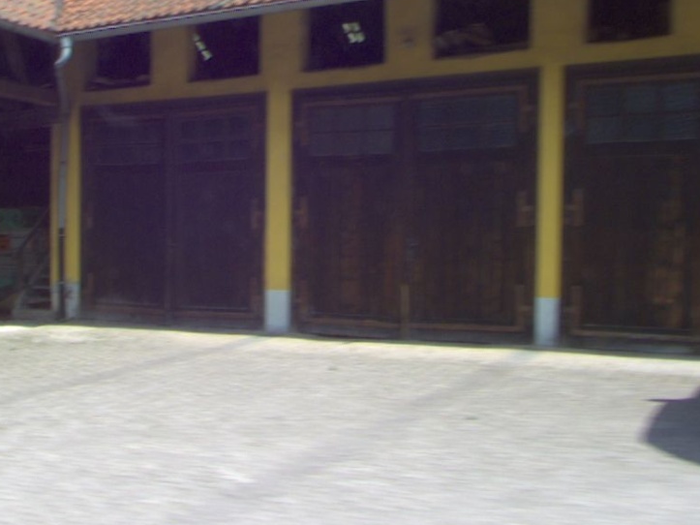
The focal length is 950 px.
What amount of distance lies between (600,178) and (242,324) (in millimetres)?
5498

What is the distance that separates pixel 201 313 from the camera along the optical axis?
14.7 m

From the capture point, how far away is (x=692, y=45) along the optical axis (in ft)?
39.5

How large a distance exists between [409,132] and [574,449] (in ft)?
23.2

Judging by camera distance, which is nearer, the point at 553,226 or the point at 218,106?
the point at 553,226

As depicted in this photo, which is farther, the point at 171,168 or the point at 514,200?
the point at 171,168

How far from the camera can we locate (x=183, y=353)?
1223 cm

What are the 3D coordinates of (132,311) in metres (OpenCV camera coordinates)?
(-3.57, 0.77, 15.21)

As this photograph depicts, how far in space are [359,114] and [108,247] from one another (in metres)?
4.83

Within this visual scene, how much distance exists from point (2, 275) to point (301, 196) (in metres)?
9.29

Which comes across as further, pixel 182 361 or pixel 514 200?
pixel 514 200

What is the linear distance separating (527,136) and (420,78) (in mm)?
1666

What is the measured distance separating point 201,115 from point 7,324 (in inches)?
196

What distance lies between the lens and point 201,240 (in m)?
14.7

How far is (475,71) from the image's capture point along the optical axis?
13.0 meters

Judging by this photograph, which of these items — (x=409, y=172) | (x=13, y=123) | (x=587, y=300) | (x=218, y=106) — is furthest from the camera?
(x=13, y=123)

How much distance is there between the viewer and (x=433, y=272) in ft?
43.5

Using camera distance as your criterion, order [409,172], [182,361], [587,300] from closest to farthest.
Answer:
[182,361], [587,300], [409,172]

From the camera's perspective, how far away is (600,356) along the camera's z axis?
39.9 ft

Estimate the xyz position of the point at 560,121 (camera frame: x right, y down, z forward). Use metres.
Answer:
(2.61, -1.71, 12.62)

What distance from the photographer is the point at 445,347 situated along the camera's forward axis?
42.7 ft

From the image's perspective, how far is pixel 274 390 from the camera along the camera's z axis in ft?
31.3

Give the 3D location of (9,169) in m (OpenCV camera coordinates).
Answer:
(-8.64, -2.30, 23.20)
